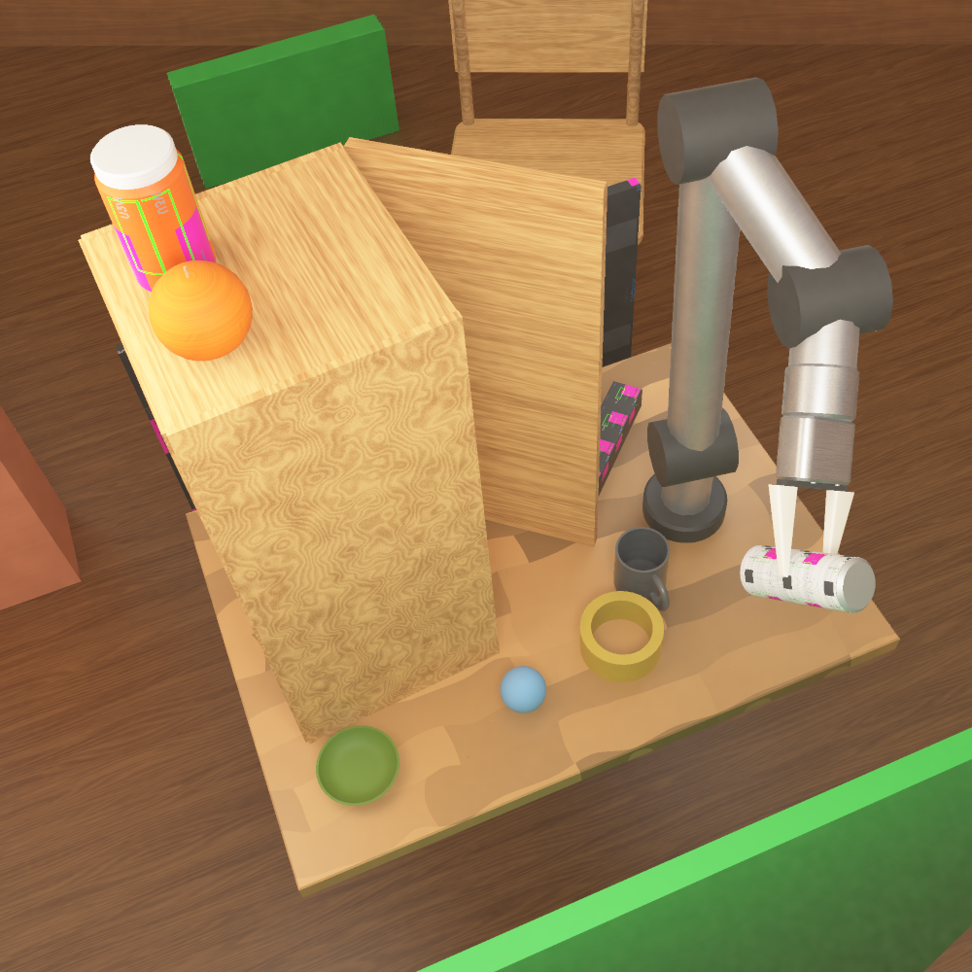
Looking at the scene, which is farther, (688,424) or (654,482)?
(654,482)

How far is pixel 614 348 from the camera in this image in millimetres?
2004

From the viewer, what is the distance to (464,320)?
1251 millimetres

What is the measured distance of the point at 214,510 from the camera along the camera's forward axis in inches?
39.09

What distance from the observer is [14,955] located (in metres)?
2.05

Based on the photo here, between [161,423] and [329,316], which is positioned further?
[329,316]

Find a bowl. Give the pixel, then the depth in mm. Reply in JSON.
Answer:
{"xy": [357, 765], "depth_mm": 1365}

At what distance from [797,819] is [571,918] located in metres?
0.17

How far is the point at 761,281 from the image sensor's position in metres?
2.94

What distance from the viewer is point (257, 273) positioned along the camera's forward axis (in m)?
1.01

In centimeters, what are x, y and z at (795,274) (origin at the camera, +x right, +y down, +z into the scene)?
(29.6, -20.2, 108.6)

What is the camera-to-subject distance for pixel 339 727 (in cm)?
139.3

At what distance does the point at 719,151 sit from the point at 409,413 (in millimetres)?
389

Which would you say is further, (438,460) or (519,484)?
(519,484)

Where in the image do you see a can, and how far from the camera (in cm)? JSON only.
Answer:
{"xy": [810, 578], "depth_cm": 108.4}

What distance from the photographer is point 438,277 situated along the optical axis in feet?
3.97

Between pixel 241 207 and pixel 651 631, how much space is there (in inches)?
28.11

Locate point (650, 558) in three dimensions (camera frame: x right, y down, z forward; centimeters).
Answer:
(21.8, 9.6, 150.1)

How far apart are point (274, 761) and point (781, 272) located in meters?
0.81
